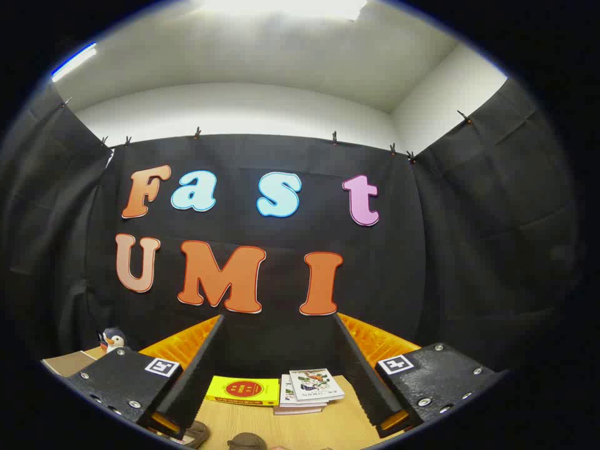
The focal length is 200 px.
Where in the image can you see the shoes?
(246, 441)

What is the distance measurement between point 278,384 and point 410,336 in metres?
0.682

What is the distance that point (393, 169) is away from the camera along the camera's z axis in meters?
1.027

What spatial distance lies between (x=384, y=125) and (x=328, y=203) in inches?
69.39

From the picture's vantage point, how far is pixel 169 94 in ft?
5.046

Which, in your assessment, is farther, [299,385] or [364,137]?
[364,137]

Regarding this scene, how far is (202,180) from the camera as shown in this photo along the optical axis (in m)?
0.944

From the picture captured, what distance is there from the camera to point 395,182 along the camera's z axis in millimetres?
999

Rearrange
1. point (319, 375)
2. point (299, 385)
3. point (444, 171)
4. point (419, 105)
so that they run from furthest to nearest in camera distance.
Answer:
1. point (419, 105)
2. point (444, 171)
3. point (319, 375)
4. point (299, 385)

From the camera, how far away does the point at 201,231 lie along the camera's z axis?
2.812 feet

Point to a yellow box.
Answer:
[242, 390]

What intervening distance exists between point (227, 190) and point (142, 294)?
2.435 feet

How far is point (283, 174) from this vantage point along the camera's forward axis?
98.7cm

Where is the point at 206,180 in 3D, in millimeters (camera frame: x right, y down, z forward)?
(-469, -267, 946)

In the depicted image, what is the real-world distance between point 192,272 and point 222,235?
23.6cm

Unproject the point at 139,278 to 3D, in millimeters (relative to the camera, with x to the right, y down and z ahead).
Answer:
(-787, 297, 750)

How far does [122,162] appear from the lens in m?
0.960

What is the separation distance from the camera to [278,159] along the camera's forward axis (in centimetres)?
103.0

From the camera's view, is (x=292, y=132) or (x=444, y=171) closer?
(x=444, y=171)
